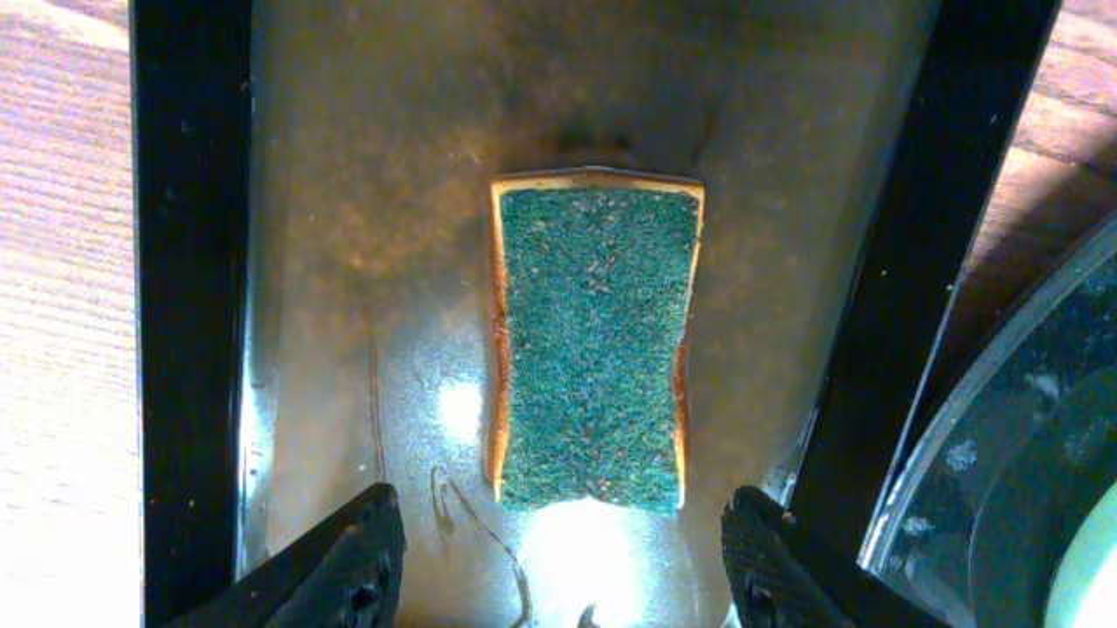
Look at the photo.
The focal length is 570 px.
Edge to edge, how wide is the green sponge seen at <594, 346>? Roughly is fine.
5 centimetres
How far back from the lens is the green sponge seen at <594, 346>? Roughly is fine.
14 centimetres
